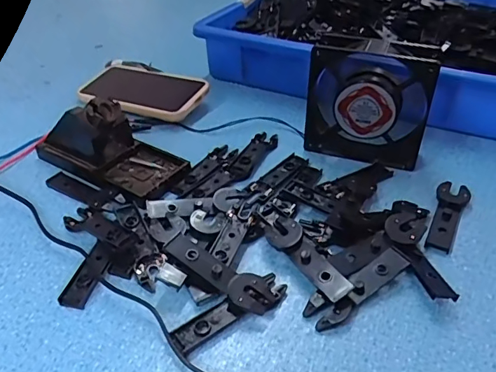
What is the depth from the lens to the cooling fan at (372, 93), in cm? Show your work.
Edge pixels: (307, 88), (431, 107)
Actual size across the line of sight ≈ 12.8 cm
Apparent size = sqrt((431 - 307)^2 + (107 - 88)^2) = 125 px
Focal length ≈ 460 px
Depth = focal length * actual size / apparent size = 460 * 12.8 / 125 = 47.1 cm
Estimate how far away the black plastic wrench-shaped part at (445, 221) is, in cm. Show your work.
Edge pixels: (464, 185), (445, 252)
Actual size across the line of sight ≈ 6.4 cm
Apparent size = sqrt((464 - 445)^2 + (252 - 185)^2) = 70 px
Depth = focal length * actual size / apparent size = 460 * 6.4 / 70 = 42.1 cm
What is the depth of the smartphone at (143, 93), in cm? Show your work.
Edge pixels: (84, 84), (198, 104)
Actual size across the line of sight ≈ 15.1 cm
Apparent size = sqrt((198 - 84)^2 + (104 - 84)^2) = 116 px
Depth = focal length * actual size / apparent size = 460 * 15.1 / 116 = 59.9 cm
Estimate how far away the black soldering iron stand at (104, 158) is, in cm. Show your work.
Edge pixels: (62, 116), (162, 195)
Actual size across the line of sight ≈ 13.0 cm
Apparent size = sqrt((162 - 62)^2 + (195 - 116)^2) = 127 px
Depth = focal length * actual size / apparent size = 460 * 13.0 / 127 = 47.1 cm
